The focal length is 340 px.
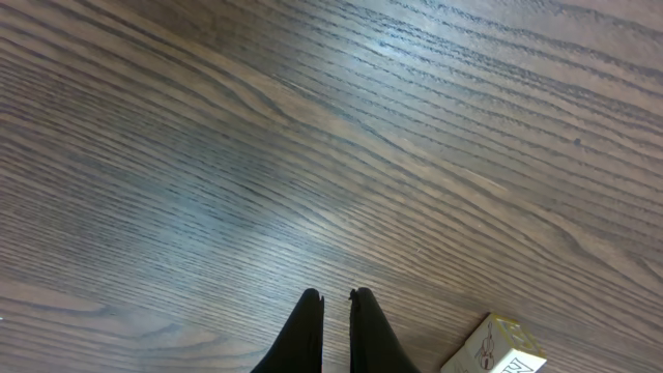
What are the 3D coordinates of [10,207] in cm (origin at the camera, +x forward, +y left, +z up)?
(16.7, 16.2, -1.0)

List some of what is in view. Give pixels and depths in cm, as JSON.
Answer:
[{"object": "pale yellow wooden cube", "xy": [495, 351], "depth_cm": 21.1}]

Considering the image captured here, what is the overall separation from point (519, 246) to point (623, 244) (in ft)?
0.232

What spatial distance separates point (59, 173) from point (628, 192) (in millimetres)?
308

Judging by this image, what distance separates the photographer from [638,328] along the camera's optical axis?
9.79 inches

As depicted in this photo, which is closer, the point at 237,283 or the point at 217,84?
the point at 217,84

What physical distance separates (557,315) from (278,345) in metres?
0.248

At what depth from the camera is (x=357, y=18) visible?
0.475ft

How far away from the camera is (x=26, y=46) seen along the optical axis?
13.9 cm

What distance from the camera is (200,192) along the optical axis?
0.564 ft

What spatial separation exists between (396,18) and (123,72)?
0.398ft

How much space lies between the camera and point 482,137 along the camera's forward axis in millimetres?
173

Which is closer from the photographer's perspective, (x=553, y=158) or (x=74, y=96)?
(x=74, y=96)

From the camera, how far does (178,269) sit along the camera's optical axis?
19.1cm

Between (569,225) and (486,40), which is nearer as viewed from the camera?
(486,40)

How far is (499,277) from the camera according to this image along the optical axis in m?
0.215

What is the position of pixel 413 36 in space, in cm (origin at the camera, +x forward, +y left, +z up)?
(15.0, -3.6, 6.7)

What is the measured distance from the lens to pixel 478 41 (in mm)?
153
